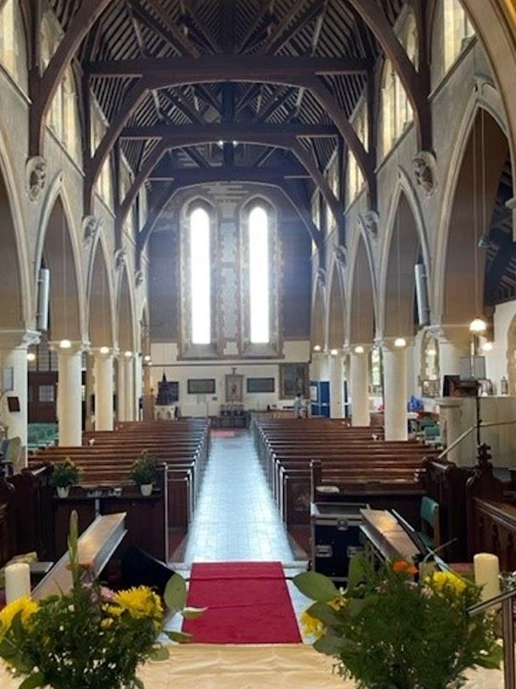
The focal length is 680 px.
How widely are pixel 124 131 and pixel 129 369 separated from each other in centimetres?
740

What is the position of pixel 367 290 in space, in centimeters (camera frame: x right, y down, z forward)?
(292, -145, 1828)

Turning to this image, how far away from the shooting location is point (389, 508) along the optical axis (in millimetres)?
7497

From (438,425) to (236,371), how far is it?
1309 cm

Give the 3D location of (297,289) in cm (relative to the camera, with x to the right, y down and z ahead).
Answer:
(171, -240, 2957)

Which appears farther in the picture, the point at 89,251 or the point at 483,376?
the point at 89,251

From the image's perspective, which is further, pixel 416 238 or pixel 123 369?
pixel 123 369

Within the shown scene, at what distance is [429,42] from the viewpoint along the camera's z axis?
11.5 meters

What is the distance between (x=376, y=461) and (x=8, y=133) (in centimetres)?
722

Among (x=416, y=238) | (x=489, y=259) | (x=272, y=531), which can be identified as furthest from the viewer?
(x=489, y=259)

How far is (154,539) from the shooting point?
7912 millimetres

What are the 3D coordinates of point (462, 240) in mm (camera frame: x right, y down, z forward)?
(3186, -1608, 10660)

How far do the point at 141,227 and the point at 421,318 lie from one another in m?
14.9

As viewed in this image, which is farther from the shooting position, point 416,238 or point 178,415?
point 178,415

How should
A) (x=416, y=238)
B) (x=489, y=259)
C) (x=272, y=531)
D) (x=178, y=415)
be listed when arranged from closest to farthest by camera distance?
(x=272, y=531), (x=416, y=238), (x=489, y=259), (x=178, y=415)

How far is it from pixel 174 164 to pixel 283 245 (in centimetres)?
624

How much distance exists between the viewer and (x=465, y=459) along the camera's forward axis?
10067mm

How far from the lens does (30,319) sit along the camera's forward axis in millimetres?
10752

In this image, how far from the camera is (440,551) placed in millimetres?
5621

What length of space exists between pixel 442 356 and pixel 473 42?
4.61 metres

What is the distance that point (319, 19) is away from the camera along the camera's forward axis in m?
15.6

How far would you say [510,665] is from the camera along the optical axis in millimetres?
1652

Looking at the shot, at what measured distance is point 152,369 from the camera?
1147 inches
